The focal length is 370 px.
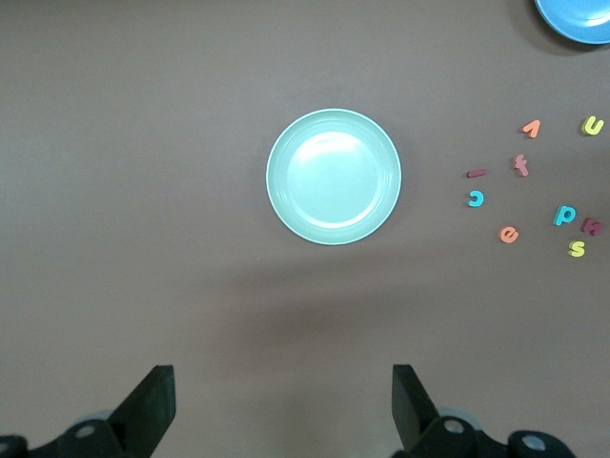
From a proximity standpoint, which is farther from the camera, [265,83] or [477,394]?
[477,394]

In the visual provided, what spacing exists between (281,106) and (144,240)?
0.983 feet

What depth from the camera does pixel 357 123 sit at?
53.5 centimetres

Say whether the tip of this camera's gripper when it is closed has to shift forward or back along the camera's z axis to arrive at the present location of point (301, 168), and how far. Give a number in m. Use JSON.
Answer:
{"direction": "forward", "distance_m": 0.392}

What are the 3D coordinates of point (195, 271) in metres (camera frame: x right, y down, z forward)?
(-0.179, 0.061, 0.589)

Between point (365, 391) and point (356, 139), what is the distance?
41.0cm

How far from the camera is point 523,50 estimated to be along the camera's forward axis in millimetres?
534

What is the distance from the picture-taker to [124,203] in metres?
0.575

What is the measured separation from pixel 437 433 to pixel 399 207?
489mm

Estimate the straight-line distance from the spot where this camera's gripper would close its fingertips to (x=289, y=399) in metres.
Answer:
0.505

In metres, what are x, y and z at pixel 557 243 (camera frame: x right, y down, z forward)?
(0.391, 0.017, 0.575)

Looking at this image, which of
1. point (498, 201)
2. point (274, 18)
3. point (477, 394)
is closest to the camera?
point (274, 18)

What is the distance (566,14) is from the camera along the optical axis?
524mm

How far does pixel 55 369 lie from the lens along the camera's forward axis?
0.618 meters

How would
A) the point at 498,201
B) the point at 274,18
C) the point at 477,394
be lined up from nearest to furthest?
the point at 274,18 → the point at 498,201 → the point at 477,394

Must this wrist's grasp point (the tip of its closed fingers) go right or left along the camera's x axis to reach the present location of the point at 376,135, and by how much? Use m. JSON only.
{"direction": "right", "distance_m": 0.110}

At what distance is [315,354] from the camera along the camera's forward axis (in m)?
0.607

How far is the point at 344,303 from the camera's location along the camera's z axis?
1.948 ft

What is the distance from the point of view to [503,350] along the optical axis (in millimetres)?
602

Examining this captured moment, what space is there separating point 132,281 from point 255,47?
0.409 meters

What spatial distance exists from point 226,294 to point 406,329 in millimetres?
297

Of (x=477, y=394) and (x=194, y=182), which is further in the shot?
(x=477, y=394)

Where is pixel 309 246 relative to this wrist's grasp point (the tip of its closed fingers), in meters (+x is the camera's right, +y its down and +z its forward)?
(0.012, -0.041, 0.417)

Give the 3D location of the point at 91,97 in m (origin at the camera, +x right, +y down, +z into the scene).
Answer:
(-0.325, -0.204, 0.551)

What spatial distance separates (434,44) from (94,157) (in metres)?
0.537

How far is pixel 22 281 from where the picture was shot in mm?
596
